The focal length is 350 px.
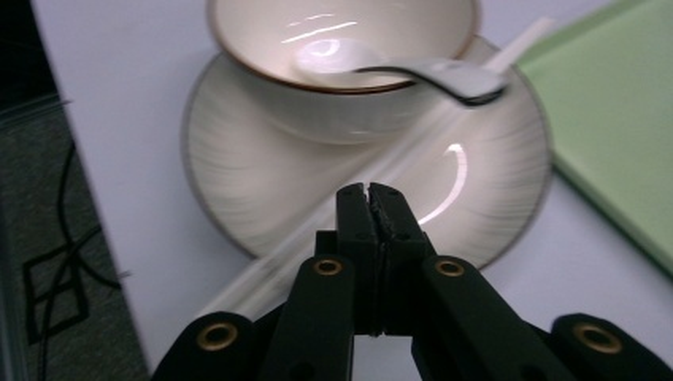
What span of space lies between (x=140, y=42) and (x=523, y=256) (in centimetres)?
27.6

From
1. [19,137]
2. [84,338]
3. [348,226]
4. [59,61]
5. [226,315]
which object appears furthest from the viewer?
[19,137]

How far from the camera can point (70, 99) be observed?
0.21 m

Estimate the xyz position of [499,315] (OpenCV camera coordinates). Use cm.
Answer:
(2.7, 2.1, 5.7)

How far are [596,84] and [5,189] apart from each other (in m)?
1.24

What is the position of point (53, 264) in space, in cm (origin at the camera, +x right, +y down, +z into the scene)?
(-67.0, 17.4, 80.7)

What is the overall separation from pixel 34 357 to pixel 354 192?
95.5 cm

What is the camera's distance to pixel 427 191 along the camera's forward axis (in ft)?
0.59

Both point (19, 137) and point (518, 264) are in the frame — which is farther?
point (19, 137)

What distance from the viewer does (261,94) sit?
0.14 meters

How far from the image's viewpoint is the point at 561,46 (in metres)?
0.24

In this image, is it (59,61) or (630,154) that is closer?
(630,154)

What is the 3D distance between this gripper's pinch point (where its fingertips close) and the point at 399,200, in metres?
0.02

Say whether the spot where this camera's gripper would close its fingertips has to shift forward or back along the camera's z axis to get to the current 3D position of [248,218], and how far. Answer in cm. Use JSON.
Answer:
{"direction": "forward", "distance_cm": 4.7}

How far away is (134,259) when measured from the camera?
0.17m

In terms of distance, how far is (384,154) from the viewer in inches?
7.55

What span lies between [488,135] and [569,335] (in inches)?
6.05

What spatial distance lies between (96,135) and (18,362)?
0.83m

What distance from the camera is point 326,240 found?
8.9cm

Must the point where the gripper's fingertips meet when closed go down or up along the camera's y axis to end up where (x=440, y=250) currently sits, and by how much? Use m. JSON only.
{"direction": "down", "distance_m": 0.020}

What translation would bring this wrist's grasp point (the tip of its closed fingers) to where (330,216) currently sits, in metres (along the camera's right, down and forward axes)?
(-0.012, 0.005, 0.057)

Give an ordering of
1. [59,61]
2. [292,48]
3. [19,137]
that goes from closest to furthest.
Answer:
[292,48] → [59,61] → [19,137]

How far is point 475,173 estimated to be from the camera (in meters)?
0.18

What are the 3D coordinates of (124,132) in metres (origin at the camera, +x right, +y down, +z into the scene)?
(-0.125, -0.034, 0.202)

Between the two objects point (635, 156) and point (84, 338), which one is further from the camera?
point (84, 338)

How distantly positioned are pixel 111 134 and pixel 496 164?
0.716 feet

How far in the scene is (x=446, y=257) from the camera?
0.07 meters
